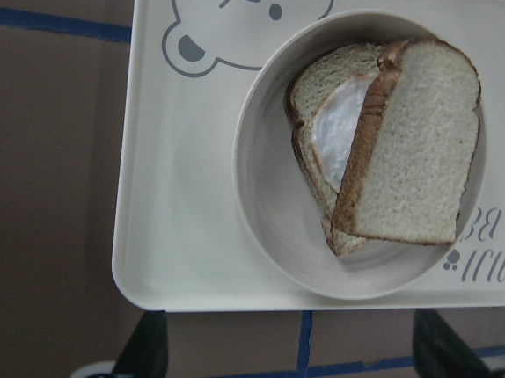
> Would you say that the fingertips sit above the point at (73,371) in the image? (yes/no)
Yes.
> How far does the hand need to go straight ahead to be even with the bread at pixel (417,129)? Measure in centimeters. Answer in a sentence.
Along the tool axis, the bread at pixel (417,129) sits beyond the tool tip by 9.0 centimeters.
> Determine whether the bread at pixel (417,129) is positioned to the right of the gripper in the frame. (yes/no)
yes
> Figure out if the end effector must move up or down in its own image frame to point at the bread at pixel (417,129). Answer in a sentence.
In my own camera frame, to point at the bread at pixel (417,129) I have to go up.
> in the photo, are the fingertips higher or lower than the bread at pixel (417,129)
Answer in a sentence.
In the photo, the fingertips appear lower than the bread at pixel (417,129).
